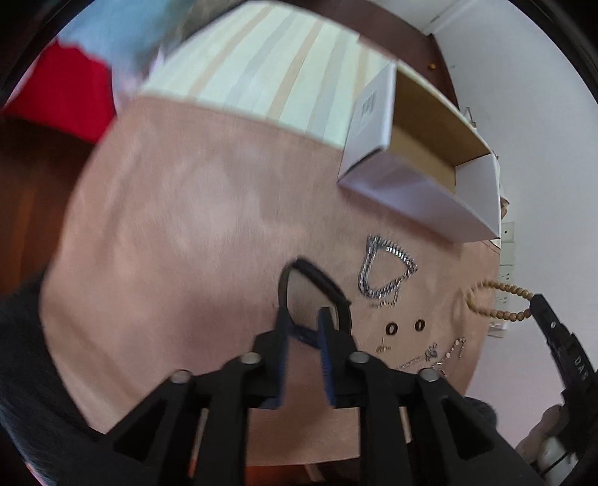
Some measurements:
> How far does the camera sit from the spot at <476, 132>? Tell me briefly.
About 18.7 cm.
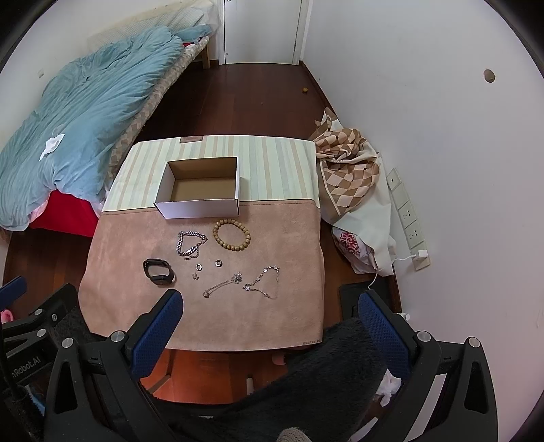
> How far does the camera sit from the spot at <172, 286>? Tell me briefly.
About 38.9 cm.
